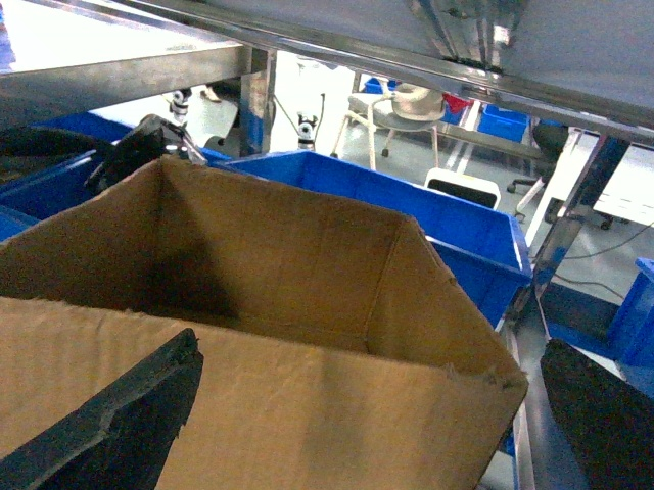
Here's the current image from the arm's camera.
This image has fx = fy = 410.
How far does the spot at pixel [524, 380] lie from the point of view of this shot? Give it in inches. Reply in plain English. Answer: Relative to the camera, the spot at pixel [524, 380] sits at a depth of 9.3 inches.
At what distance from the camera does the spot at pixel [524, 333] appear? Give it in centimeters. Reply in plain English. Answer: Measured from the camera, the spot at pixel [524, 333] is 77.4 centimeters away.
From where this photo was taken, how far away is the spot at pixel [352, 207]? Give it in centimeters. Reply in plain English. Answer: The spot at pixel [352, 207] is at a depth of 51.7 centimeters.
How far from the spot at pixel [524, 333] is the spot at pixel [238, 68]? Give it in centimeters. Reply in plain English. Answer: Between the spot at pixel [238, 68] and the spot at pixel [524, 333], the distance is 76.2 centimeters.
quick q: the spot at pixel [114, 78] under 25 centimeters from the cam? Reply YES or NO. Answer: NO
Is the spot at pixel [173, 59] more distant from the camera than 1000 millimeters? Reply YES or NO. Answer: NO
